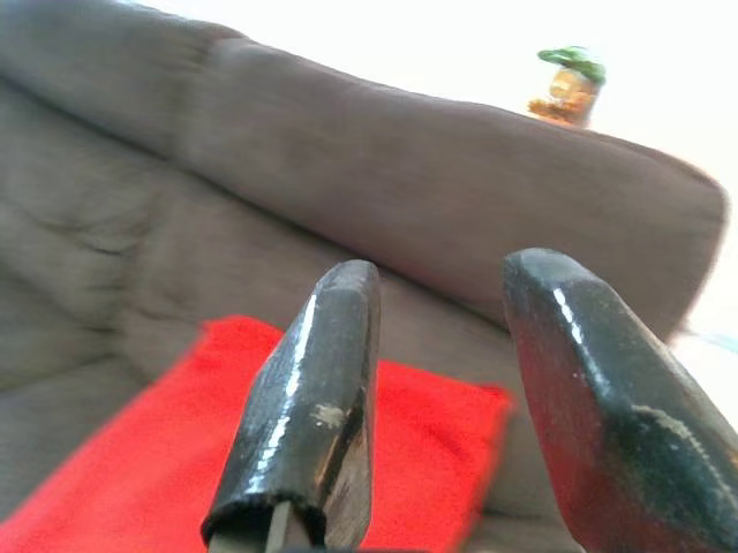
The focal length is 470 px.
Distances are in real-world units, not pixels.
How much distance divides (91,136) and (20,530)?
64.3 centimetres

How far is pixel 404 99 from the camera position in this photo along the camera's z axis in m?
0.481

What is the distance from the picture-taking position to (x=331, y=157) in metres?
0.502

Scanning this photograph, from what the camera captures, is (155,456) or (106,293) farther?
(106,293)

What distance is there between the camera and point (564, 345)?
67 millimetres

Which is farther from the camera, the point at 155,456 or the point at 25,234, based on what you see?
the point at 25,234

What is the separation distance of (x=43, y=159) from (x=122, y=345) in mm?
365

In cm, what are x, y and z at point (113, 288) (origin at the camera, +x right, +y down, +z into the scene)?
(-44.1, 2.6, 78.8)

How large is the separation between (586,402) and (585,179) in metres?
0.399

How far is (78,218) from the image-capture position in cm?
79.3

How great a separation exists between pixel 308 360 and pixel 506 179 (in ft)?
1.327

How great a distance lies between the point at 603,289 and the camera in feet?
0.239

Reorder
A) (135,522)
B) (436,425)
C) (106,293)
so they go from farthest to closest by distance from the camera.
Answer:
(106,293) → (436,425) → (135,522)

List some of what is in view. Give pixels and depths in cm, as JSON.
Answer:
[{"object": "pillow", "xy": [150, 461], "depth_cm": 43.0}]

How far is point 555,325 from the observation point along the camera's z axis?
71 millimetres

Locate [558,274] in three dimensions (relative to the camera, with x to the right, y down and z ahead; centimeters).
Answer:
(3.1, 0.0, 7.8)

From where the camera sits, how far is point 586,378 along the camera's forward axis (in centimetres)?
6.0

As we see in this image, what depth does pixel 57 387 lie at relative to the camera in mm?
720
